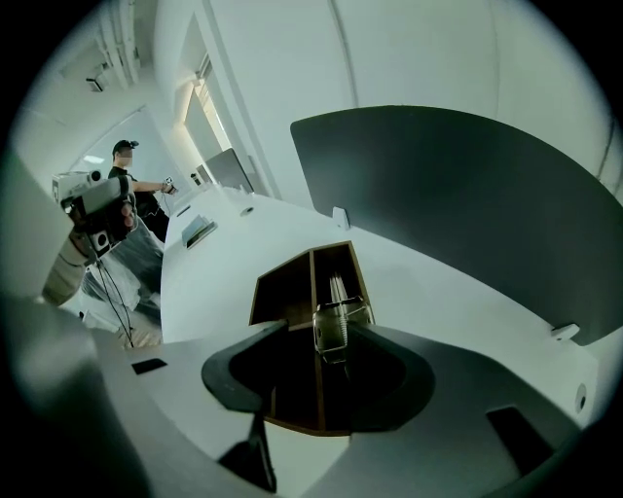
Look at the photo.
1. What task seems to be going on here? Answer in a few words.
Handling a clear glass-like item at a wooden box
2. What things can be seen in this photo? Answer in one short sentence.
A white desk with a divided brown box, a clear glass-like object, a dark grey desk divider, a person in a black cap, and a handheld device on the left.
3. Next: depth of the surface at (x=279, y=146) minus depth of the container at (x=278, y=293). Give it in inches. Round it.
9
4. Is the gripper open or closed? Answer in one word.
Open
